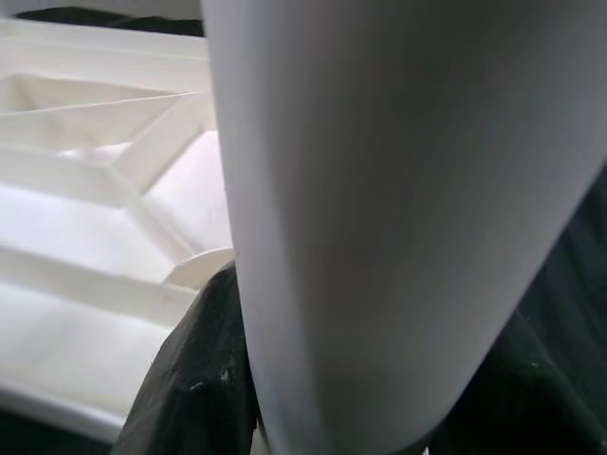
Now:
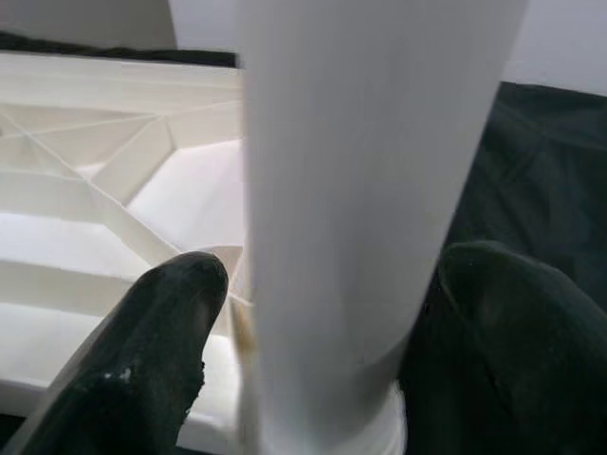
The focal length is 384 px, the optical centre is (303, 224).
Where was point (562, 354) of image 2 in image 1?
on the gripper
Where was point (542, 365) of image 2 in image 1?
on the gripper
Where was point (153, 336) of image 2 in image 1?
on the gripper
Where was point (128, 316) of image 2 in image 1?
on the gripper
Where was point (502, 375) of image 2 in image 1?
on the gripper
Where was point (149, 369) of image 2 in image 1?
on the gripper
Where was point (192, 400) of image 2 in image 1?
on the gripper
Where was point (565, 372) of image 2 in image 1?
on the gripper
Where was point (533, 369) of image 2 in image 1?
on the gripper
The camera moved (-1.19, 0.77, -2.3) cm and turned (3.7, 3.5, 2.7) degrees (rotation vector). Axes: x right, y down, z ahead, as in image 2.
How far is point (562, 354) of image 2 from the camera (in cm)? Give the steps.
Match in image 1: it moves with the camera, so can't triangulate
Depth by eye: about 6.2 cm
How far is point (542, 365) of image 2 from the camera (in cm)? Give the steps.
Match in image 1: it moves with the camera, so can't triangulate
Depth by eye: about 6.6 cm
